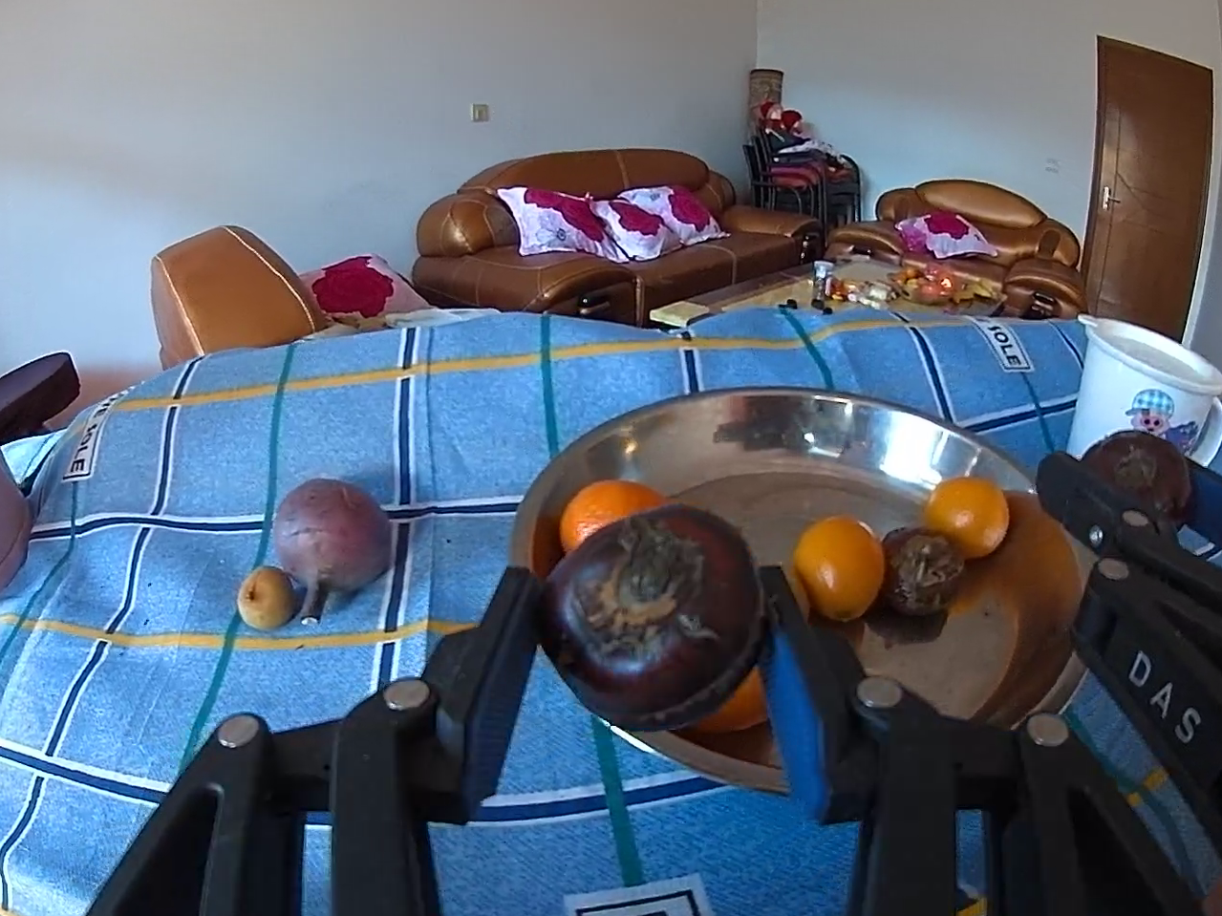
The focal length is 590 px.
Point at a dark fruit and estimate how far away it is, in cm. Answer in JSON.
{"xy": [651, 628], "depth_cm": 9.5}
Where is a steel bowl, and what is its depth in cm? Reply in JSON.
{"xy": [779, 460], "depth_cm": 30.6}
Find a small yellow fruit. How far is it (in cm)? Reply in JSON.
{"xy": [264, 599], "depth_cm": 19.5}
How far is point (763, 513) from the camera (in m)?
0.276
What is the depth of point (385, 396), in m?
0.294
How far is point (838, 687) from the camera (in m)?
0.076
